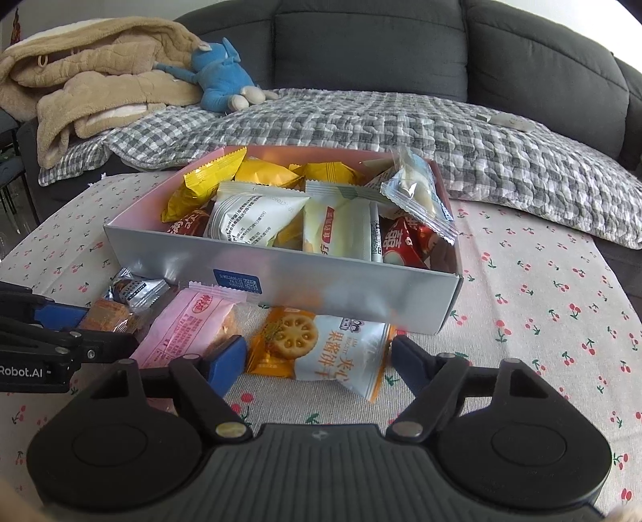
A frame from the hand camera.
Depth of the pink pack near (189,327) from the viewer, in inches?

5.3 in from the camera.

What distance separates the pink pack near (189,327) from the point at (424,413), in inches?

I get 4.5 in.

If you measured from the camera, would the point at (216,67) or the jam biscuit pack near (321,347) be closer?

Should be the jam biscuit pack near (321,347).

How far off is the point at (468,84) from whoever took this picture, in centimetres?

Looks like 63.3 cm.

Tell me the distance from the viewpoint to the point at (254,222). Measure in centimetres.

18.0 cm or so.

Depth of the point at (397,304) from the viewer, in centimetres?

Roughly 15.5 cm.

